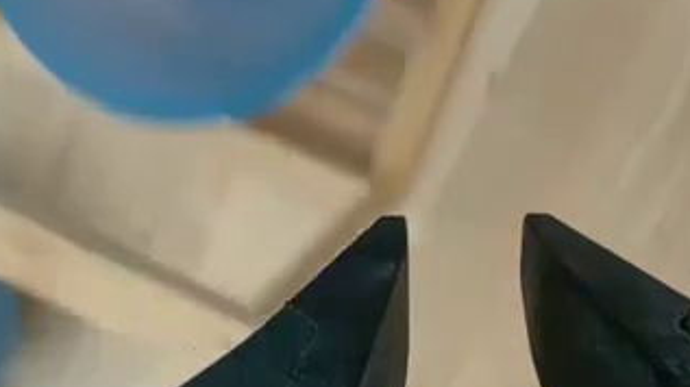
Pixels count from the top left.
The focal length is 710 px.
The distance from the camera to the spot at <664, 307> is 0.071 meters.
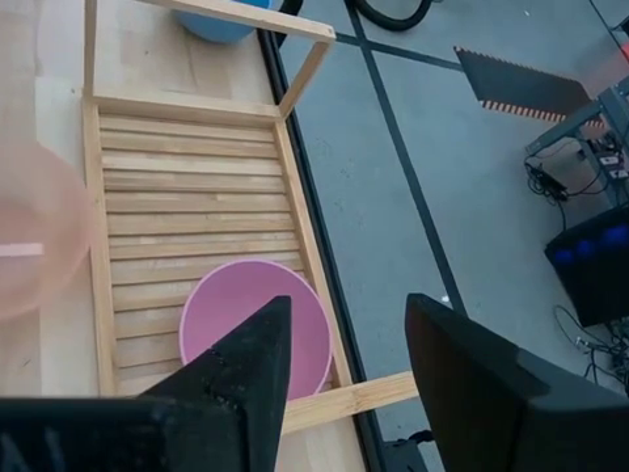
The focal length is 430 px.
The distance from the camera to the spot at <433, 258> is 1.827 meters.
